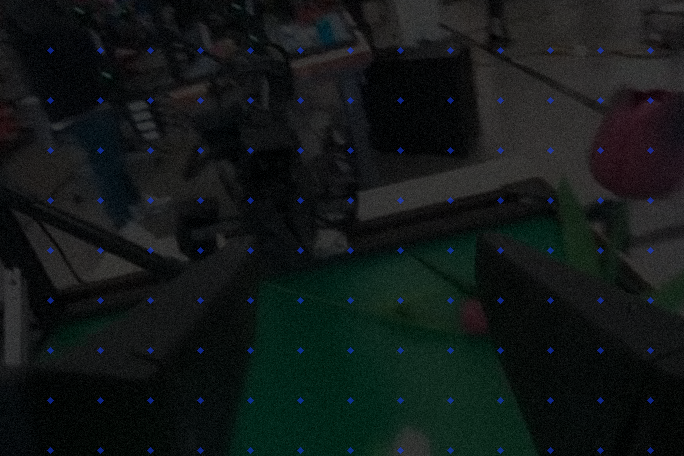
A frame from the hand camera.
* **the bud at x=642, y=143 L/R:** right
